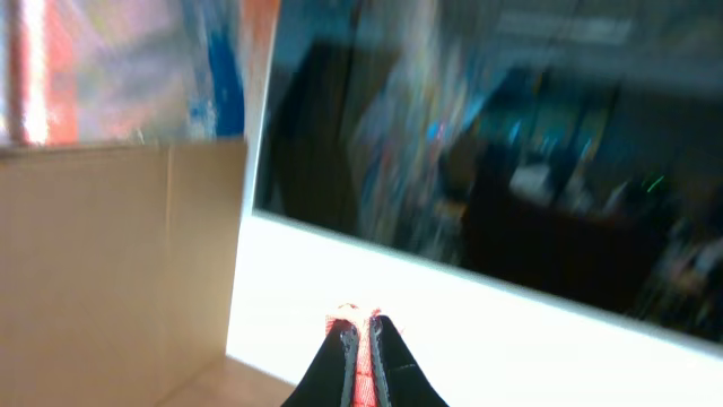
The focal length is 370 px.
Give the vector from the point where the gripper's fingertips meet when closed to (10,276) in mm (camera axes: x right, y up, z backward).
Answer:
(-439, -56, -357)

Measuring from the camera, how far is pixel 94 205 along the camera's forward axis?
525mm

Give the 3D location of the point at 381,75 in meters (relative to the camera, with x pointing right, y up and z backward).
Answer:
(0.035, 0.269, -0.764)

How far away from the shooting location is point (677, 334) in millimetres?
663

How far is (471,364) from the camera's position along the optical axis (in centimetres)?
76.1

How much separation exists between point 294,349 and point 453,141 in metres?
0.620

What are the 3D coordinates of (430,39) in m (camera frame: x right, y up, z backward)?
(0.132, 0.328, -0.726)

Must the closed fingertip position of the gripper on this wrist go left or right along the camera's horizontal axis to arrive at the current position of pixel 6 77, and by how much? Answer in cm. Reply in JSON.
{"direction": "left", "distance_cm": 42.8}

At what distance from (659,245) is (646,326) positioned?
0.153 m

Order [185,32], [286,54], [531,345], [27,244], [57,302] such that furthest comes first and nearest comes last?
1. [286,54]
2. [531,345]
3. [185,32]
4. [57,302]
5. [27,244]

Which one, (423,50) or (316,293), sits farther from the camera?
(316,293)

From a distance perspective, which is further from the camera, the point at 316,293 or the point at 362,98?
the point at 316,293

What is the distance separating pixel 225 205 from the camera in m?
0.803

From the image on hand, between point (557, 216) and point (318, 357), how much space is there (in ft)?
2.421

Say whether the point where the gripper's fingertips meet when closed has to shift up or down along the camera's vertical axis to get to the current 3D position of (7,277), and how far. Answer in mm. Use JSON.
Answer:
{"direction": "down", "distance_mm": 57}

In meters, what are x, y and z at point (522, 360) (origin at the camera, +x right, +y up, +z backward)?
(0.315, -0.310, -0.726)

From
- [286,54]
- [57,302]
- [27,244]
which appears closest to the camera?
[27,244]

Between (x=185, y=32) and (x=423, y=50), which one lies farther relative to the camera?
(x=423, y=50)

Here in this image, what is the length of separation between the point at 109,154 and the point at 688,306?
998 millimetres

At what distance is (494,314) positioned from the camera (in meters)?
0.732

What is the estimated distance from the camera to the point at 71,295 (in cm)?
52.7

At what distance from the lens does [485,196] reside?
73.6cm

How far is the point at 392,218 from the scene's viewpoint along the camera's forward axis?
79.7cm

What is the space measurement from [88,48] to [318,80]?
16.35 inches

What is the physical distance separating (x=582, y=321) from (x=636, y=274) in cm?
13.2

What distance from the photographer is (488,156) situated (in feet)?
2.380

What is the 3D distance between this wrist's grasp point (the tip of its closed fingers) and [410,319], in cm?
73.4
